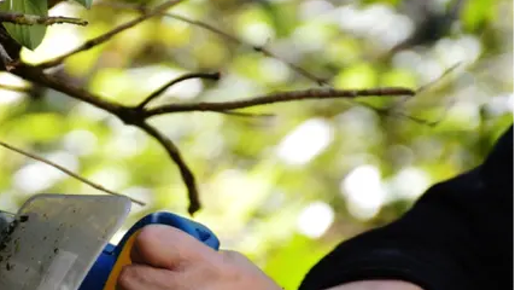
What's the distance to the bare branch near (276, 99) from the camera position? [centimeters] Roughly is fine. 125
